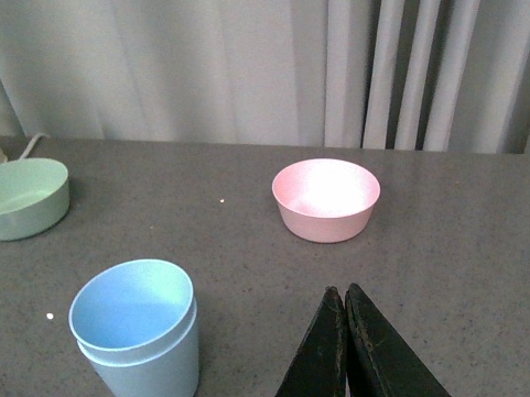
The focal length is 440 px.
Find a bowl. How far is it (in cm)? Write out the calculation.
Pixel: (326, 196)
Edge pixels: (277, 200), (376, 200)
Size in the image = 376 - 277 = 99 px
Actual size ≈ 11.1 cm
Depth = focal length · actual size / size in the image = 440 · 11.1 / 99 = 49.3 cm
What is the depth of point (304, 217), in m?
0.448
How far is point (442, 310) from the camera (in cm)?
39.8
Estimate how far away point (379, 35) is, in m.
0.559
